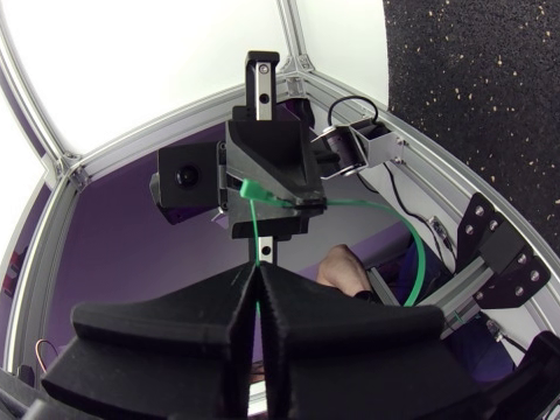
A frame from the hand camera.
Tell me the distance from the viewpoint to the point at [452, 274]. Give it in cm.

It's 42 centimeters away.

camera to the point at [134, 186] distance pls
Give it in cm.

About 242 centimeters from the camera.

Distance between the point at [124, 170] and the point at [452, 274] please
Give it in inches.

Roughly 124 inches in a straight line.

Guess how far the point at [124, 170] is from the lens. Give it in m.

Maybe 2.68 meters.

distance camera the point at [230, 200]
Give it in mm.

The point at [230, 200] sits about 149 millimeters away.

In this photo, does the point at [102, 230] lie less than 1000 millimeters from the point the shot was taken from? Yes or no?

No.

